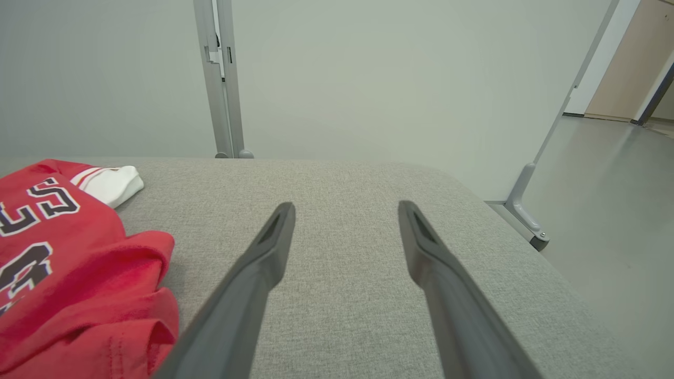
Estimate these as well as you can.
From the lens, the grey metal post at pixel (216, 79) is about 56.3 centimetres away.
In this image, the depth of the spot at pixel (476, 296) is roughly 6.7 centimetres.
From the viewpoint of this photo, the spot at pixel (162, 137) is 60.5 centimetres away.
